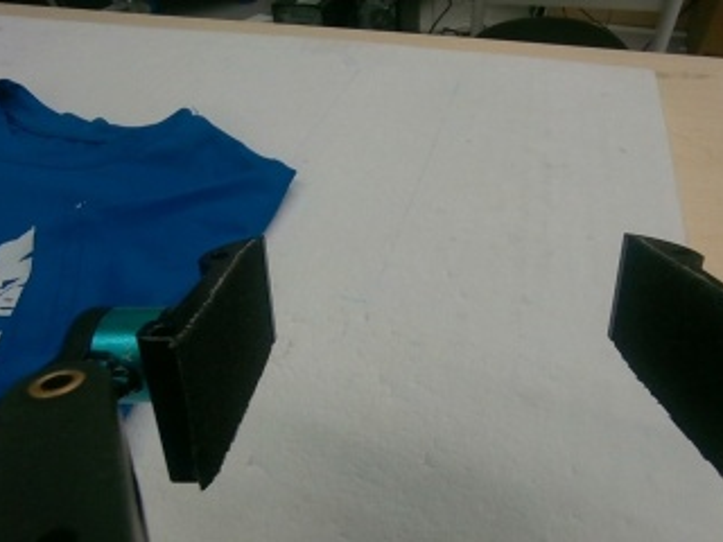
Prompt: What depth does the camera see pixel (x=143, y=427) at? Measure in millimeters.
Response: 160

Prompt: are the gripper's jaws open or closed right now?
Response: wide open

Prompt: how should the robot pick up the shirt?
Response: pinch a bit of the fabric near an edge and lift it slowly so it doesn't snag.

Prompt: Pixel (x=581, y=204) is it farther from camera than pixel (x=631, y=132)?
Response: No.

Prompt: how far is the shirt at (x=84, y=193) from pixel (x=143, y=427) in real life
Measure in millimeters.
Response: 146

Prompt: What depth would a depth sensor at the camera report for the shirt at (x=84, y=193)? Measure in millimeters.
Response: 254

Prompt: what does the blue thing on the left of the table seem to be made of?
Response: soft fabric

